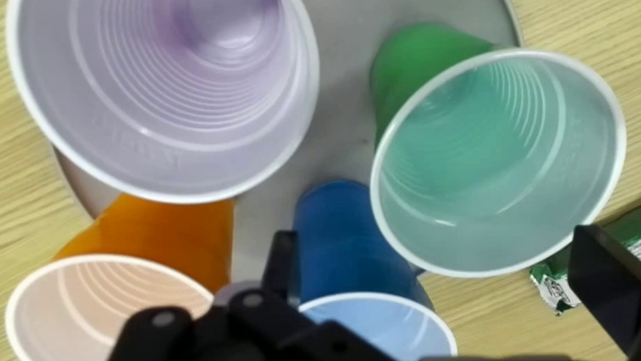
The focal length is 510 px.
[request] Could you estimate how far the purple cup located at column 169, row 86 is from the camera? Round it. Don't use digits.
[reply] twenty-three centimetres
[request] Could you estimate how far the point at column 586, row 154 is from the camera? Round it. Don't use digits.
[reply] twenty centimetres
[request] Could you estimate how far the green cup located at column 495, row 163 is from the camera? Round it. Don't use digits.
[reply] twenty-four centimetres
